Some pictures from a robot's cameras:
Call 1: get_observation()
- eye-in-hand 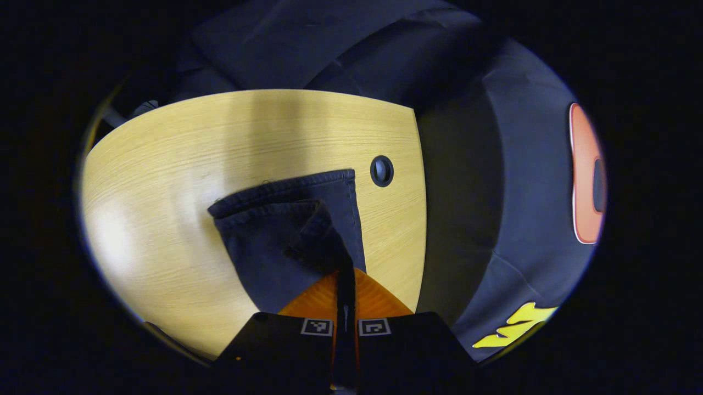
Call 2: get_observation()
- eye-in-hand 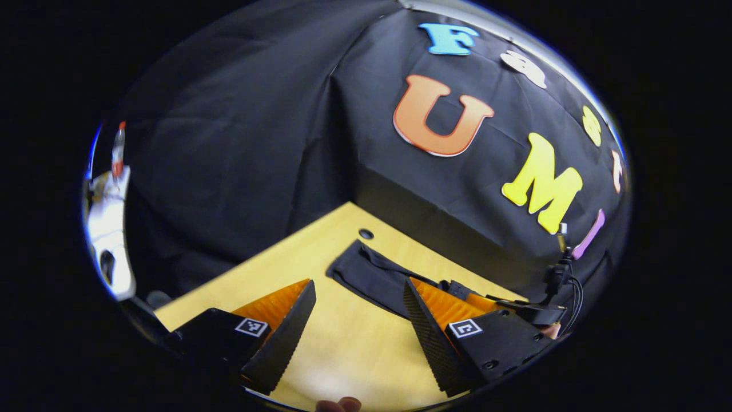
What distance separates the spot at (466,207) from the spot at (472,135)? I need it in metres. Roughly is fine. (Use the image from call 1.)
0.16 meters
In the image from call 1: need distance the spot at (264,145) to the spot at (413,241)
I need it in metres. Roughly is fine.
0.38 meters
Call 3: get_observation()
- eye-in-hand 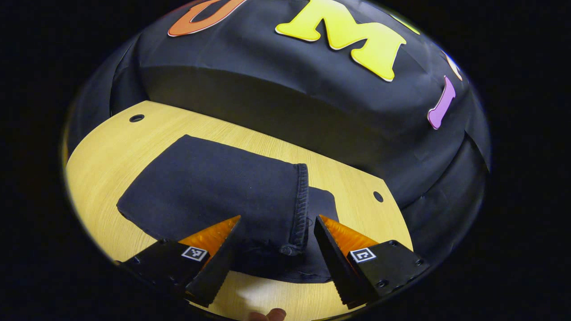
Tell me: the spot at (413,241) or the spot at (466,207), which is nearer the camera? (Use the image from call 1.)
the spot at (466,207)
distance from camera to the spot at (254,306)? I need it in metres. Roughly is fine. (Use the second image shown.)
0.09 meters
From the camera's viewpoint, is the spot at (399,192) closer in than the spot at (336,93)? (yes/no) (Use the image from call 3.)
no
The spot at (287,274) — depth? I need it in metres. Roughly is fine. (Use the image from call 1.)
0.20 meters
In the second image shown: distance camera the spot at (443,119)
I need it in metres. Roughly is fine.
0.51 meters
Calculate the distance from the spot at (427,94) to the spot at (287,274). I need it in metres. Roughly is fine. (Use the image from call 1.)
0.46 meters
